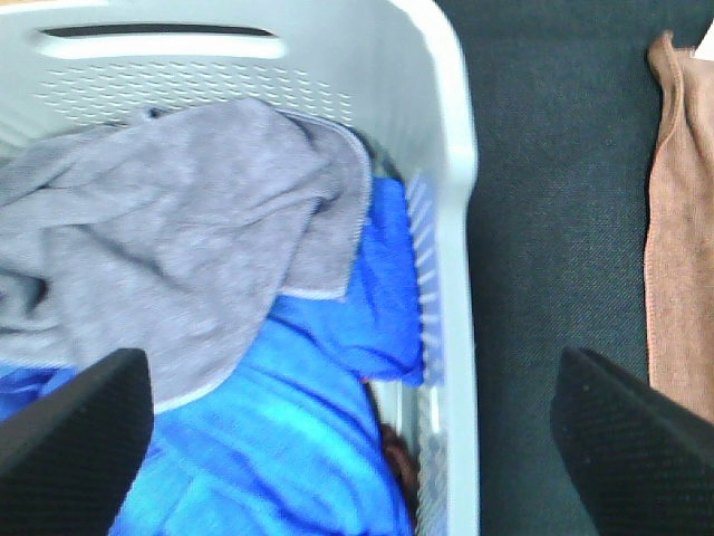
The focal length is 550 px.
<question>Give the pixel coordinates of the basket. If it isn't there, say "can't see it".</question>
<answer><446, 223></answer>
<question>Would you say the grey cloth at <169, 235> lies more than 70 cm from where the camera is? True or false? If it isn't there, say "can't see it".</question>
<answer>false</answer>
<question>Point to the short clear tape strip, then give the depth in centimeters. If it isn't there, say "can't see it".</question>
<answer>can't see it</answer>
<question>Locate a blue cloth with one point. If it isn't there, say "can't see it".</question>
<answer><291, 424></answer>
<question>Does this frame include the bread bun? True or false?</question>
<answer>false</answer>
